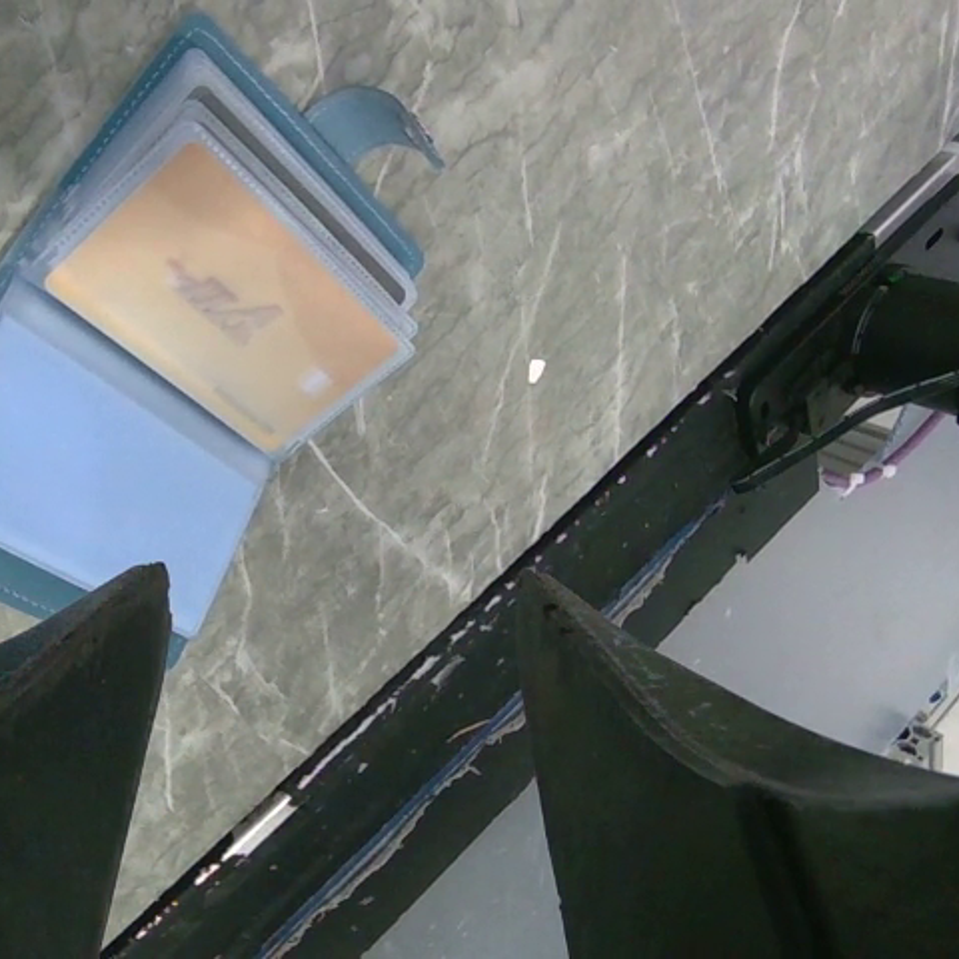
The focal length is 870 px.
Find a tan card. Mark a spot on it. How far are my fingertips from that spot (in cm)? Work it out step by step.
Where the fingertips would meet: at (339, 586), depth ~ 14.9 cm
Tan card: at (192, 278), depth ~ 22.4 cm
Forward = object depth - fingertip depth = 22.4 - 14.9 = 7.5 cm
Right of the fingertips ~ -4.1 cm
Down from the fingertips ~ -7.1 cm
Distance = sqrt(forward**2 + right**2 + down**2) = sqrt(7.5**2 + (-4.1)**2 + (-7.1)**2) = 11.1 cm
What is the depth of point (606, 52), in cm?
30.2
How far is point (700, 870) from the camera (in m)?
0.066
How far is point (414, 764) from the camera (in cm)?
38.4
